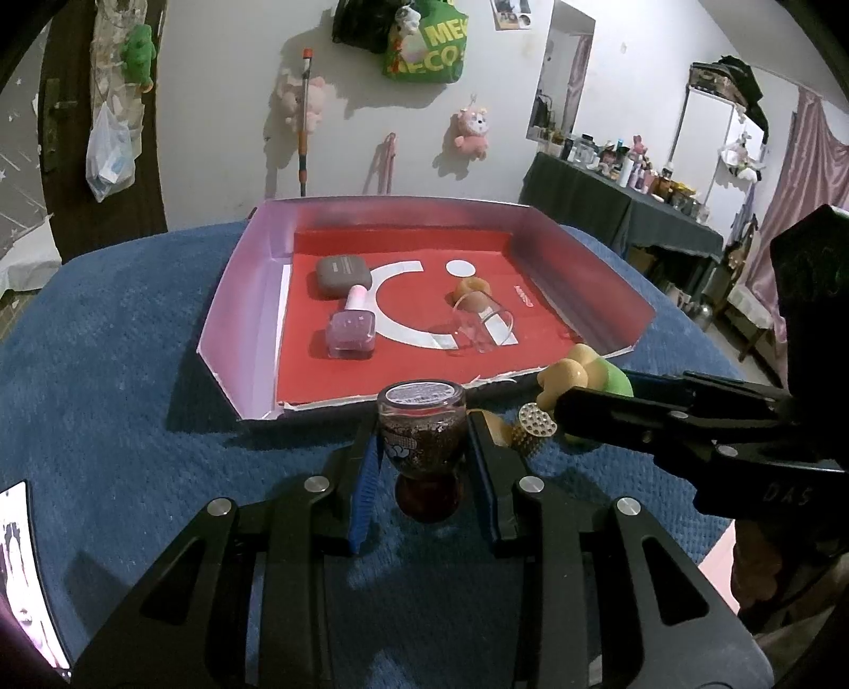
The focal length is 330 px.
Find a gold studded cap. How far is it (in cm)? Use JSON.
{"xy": [533, 431], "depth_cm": 17.4}
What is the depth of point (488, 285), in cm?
30.7
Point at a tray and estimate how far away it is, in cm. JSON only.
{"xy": [244, 297], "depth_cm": 21.3}
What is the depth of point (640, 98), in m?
1.30
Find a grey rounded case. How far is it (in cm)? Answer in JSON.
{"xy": [343, 273], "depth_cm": 28.6}
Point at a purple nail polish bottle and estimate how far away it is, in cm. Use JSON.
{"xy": [353, 331], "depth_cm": 22.7}
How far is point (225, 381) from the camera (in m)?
0.15
